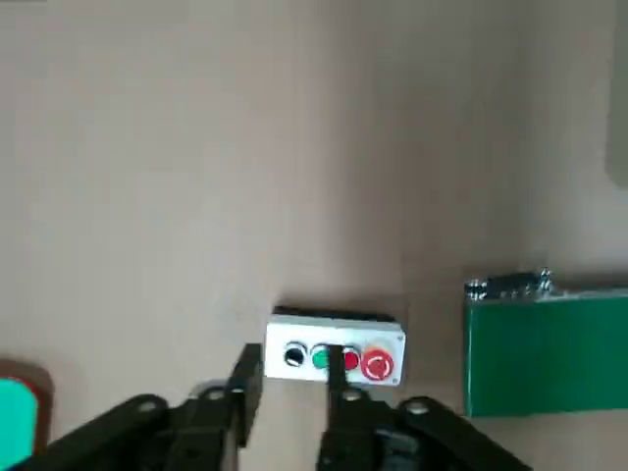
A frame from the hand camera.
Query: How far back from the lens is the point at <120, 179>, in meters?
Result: About 0.495 m.
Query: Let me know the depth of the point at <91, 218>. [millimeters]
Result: Approximately 502 mm.
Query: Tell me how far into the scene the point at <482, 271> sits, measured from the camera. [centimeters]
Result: The camera is 52.4 cm from the point at <482, 271>.
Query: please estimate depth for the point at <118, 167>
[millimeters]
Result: 493 mm, roughly.
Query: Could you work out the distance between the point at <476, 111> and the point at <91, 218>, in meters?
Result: Around 0.524 m, point to point.
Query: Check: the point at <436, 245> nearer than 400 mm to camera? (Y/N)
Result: N
